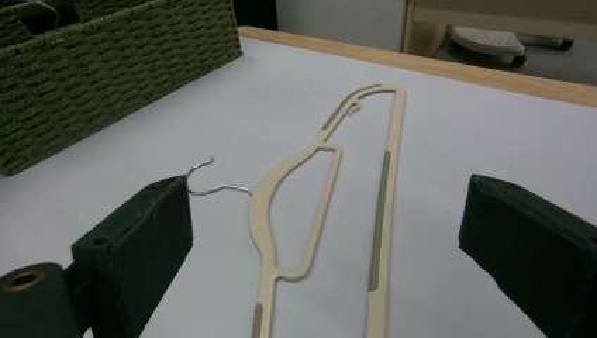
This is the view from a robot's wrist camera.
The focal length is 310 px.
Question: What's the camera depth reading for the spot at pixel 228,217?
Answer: 10.6 inches

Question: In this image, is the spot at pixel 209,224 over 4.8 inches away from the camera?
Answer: Yes

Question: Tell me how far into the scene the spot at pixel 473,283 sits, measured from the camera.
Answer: 8.0 inches

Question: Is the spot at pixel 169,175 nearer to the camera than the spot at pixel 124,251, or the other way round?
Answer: The spot at pixel 124,251

